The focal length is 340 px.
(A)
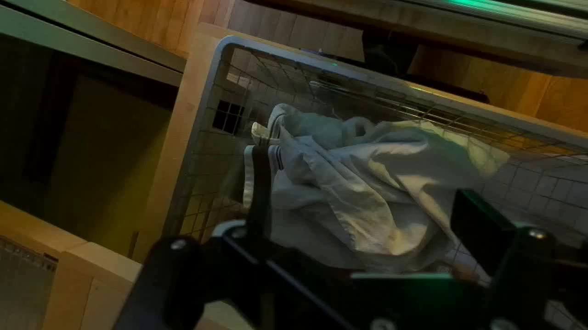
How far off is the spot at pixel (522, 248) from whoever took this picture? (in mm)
103 mm.
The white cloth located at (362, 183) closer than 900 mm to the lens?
Yes.
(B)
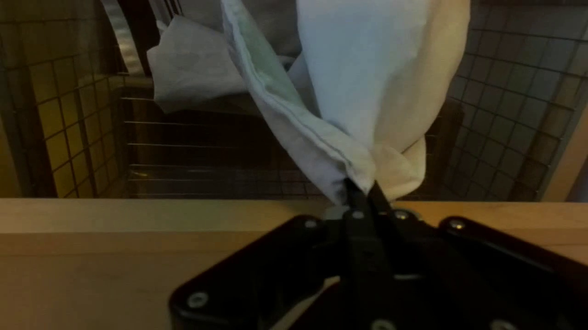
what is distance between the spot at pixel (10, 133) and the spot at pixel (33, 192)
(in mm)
60 mm.
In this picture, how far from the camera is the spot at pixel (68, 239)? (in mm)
175 mm.
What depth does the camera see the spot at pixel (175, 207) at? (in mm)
200 mm.
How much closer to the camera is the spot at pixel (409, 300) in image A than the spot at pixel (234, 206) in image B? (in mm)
117 mm.
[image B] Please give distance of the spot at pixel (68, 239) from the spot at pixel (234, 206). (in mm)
87 mm.
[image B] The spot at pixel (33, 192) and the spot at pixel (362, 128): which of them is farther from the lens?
The spot at pixel (33, 192).
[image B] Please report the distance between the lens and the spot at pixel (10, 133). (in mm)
271 mm.
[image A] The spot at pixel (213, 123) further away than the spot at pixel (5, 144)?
No.
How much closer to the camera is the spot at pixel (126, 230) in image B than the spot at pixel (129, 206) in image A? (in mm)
819 mm.
